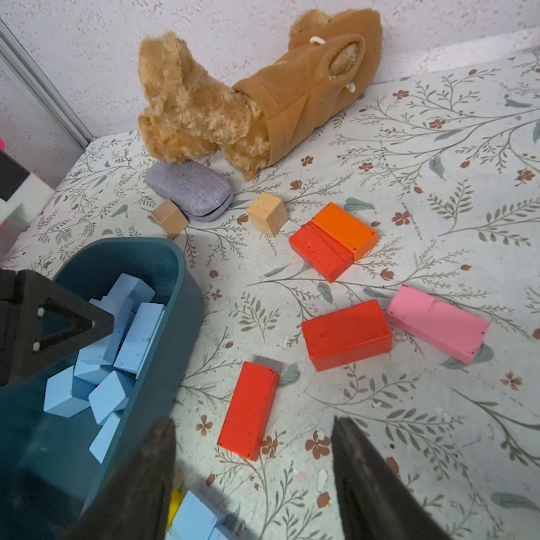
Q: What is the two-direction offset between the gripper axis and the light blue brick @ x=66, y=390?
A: left 6.8 inches, down 5.2 inches
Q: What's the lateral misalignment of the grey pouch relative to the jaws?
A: left 3.4 inches
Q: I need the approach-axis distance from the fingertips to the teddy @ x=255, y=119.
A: 11.7 inches
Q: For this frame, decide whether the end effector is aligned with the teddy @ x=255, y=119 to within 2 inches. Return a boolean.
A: false
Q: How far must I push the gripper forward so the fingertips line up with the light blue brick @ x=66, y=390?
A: 5.3 inches
